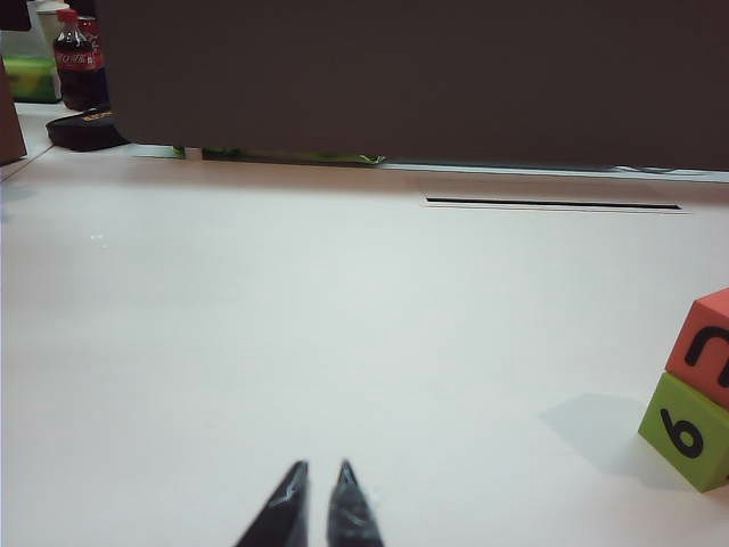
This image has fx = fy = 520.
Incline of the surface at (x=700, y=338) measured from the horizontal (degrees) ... 88
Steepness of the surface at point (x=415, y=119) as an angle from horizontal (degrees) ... 84
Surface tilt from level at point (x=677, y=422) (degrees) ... 88
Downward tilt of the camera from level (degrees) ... 29
